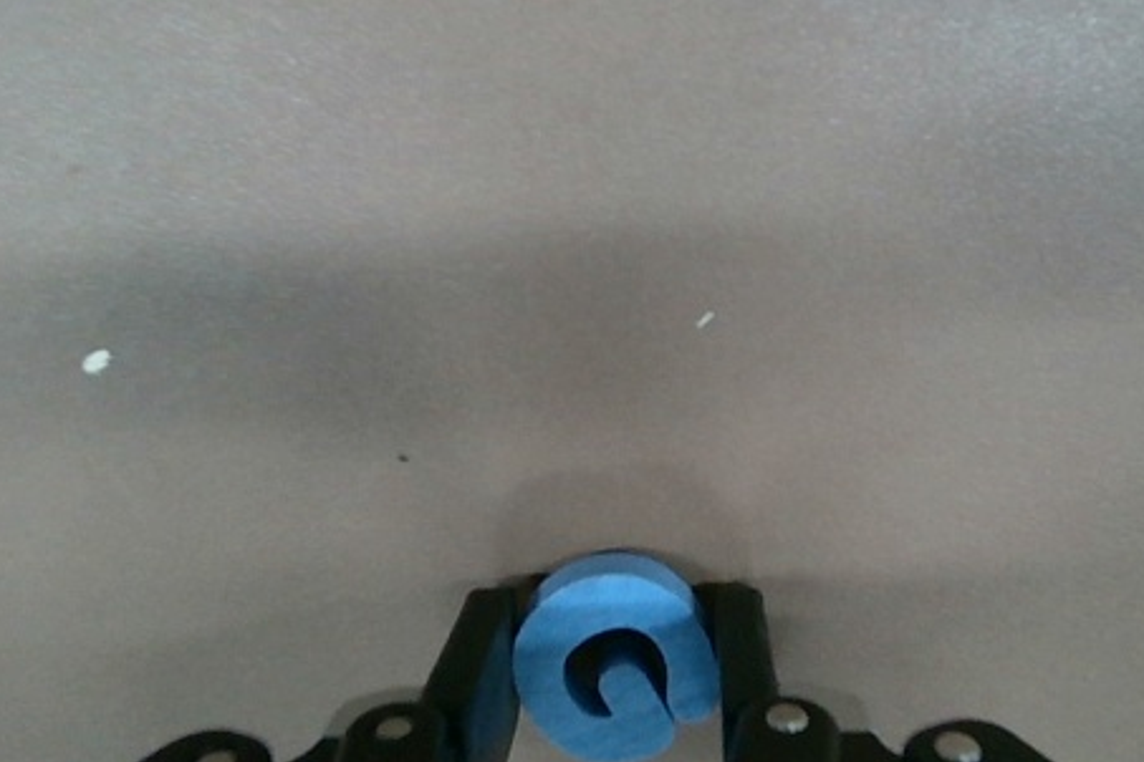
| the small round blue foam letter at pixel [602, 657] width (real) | 3 centimeters |
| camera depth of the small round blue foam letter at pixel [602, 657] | 15 centimeters |
